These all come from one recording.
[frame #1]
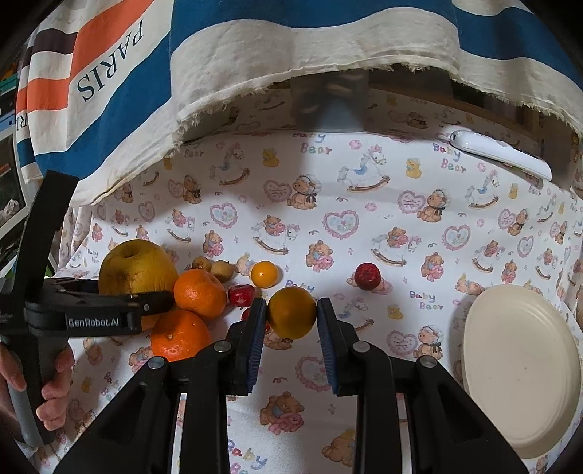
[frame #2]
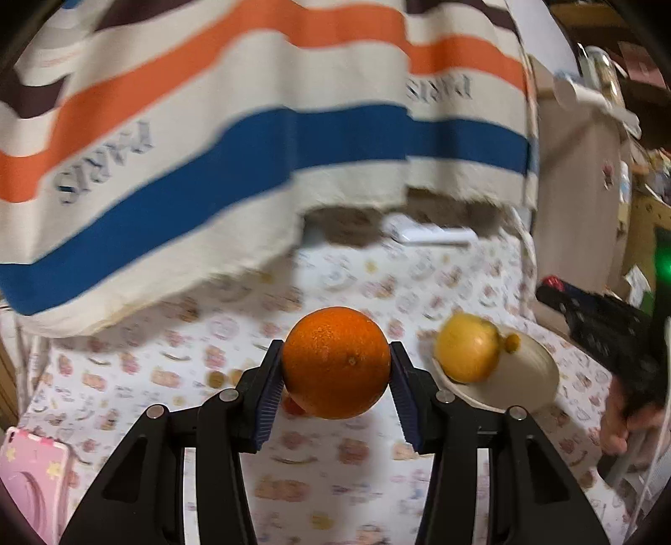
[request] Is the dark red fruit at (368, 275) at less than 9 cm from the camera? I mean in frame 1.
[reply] no
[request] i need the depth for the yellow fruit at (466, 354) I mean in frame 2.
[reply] 24.9 cm
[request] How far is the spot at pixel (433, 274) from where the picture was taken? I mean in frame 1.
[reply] 21.4 cm
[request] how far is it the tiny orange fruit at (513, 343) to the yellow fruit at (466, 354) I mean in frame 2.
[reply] 13.9 cm
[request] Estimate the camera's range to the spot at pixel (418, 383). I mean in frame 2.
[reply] 8.2 cm
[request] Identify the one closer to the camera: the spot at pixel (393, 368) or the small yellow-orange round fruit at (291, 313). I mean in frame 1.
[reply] the spot at pixel (393, 368)
